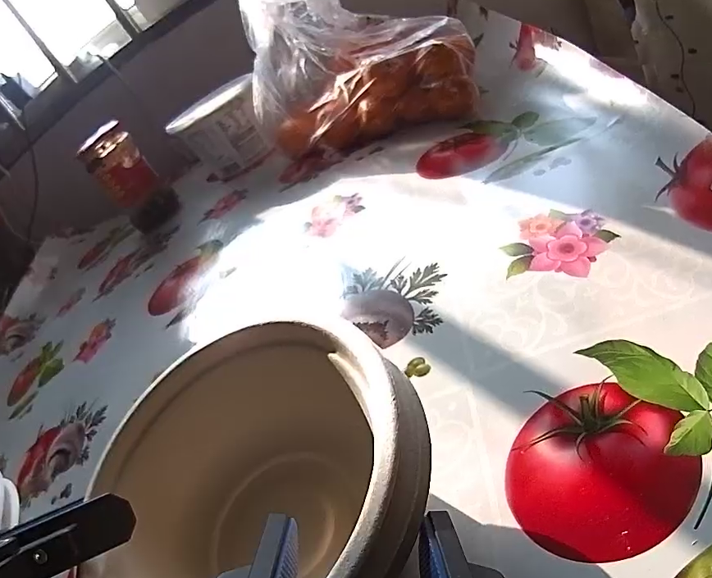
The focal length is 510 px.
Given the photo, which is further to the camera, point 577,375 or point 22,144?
point 22,144

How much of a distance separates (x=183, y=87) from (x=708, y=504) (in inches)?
31.37

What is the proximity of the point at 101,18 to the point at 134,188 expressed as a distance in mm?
386

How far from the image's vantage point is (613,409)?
159 millimetres

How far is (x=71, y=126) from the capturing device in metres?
0.73

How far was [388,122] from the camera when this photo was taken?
0.43 metres

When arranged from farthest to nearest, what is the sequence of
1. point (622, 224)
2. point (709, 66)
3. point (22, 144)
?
point (22, 144) → point (709, 66) → point (622, 224)

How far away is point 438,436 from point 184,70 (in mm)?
710

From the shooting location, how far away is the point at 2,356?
1.804 feet

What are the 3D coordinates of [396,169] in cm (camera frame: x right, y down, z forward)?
(3.0, -9.1, 37.5)

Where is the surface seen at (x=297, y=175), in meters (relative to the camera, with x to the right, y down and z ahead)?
(-0.054, -0.108, 0.463)

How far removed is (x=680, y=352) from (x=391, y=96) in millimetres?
324

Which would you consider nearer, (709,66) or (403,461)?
(403,461)

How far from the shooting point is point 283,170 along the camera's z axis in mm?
492

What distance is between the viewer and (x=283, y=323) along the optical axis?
17.8cm

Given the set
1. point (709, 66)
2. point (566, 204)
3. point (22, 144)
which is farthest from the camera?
point (22, 144)

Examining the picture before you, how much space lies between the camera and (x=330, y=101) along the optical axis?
43.6 cm

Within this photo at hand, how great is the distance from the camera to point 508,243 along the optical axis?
0.827ft

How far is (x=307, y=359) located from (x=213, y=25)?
677mm

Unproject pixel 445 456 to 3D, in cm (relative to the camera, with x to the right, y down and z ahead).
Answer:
(3.4, 6.1, 17.8)

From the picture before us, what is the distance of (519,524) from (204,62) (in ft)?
2.46

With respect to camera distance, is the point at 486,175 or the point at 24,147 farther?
the point at 24,147

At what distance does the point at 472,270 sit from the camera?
0.25 meters
